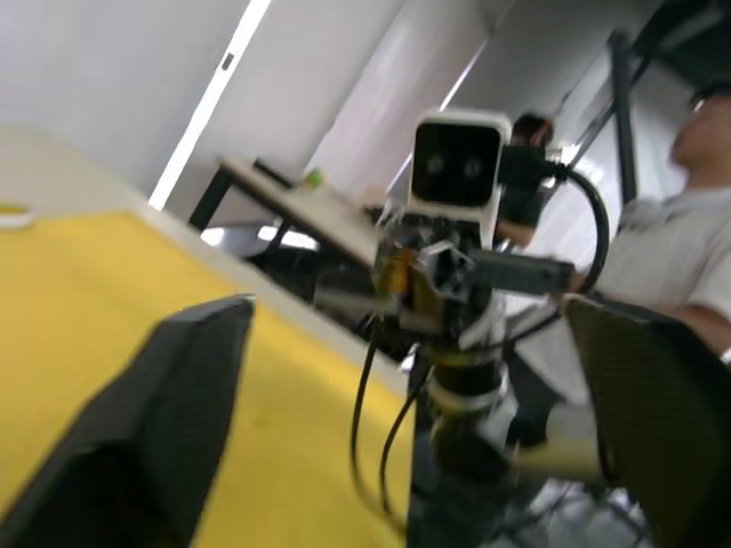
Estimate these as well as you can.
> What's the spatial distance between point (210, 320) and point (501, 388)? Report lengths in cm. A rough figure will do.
~30 cm.
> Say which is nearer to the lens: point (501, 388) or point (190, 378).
Point (190, 378).
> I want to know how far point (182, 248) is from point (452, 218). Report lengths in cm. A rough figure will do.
~53 cm.
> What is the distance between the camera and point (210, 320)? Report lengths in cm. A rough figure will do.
~8 cm.
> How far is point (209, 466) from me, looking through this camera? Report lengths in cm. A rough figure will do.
~8 cm.
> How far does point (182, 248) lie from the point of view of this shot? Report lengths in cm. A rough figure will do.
~64 cm.
